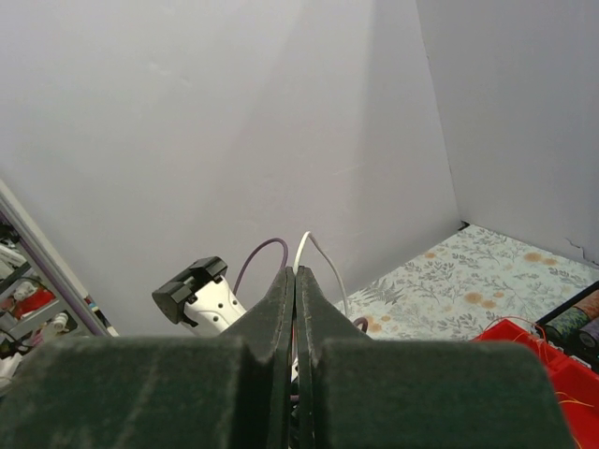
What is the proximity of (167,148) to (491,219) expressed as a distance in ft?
2.936

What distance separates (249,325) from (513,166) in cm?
100.4

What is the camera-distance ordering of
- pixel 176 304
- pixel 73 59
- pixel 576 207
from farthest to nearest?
pixel 576 207 → pixel 73 59 → pixel 176 304

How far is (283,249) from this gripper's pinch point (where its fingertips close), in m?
0.835

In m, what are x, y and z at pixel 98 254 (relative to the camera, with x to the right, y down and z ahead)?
(-0.449, 0.059, 0.816)

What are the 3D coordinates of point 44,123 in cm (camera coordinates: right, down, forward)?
(-49.9, -20.5, 71.1)

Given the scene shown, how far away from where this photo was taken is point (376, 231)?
42.49 inches

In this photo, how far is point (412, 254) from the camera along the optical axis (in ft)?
3.794

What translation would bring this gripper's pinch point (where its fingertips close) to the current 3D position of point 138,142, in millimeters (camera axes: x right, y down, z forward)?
(-344, -203, 632)

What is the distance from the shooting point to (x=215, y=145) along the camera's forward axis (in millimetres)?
843

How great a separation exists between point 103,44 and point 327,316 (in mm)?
823

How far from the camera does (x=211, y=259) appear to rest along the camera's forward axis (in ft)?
1.780

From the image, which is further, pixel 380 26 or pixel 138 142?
pixel 380 26

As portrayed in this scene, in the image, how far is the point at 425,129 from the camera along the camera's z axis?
1.042 metres

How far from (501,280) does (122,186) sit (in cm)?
90.6

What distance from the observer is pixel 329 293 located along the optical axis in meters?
1.079

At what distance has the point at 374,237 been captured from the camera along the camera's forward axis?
42.65 inches

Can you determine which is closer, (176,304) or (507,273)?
(176,304)

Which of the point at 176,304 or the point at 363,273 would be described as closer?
the point at 176,304

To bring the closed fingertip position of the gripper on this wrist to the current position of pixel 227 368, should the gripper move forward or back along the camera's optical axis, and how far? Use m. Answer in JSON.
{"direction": "back", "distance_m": 0.116}

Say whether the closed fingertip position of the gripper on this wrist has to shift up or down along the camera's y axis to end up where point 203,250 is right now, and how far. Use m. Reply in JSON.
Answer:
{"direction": "down", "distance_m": 0.034}

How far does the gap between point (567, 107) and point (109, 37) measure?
918 millimetres

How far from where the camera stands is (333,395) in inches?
1.34

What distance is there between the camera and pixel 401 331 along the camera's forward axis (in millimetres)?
856

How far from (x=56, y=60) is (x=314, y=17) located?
1.790 ft

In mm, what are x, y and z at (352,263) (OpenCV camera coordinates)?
(154, 102, 1080)

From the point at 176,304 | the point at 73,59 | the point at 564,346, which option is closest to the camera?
the point at 176,304
